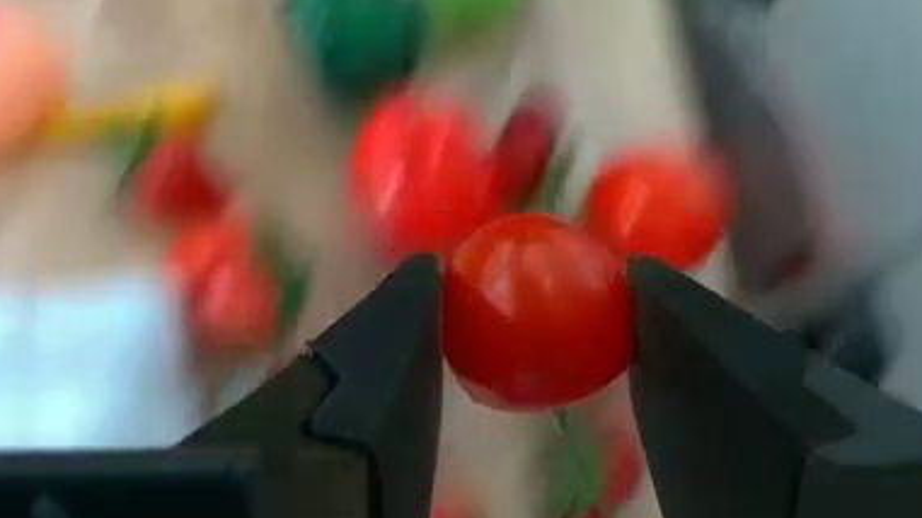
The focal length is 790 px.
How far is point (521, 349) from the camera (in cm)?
9.6
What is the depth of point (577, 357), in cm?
9.7
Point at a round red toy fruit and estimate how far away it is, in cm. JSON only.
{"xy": [536, 294], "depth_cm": 9.7}
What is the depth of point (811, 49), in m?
1.80
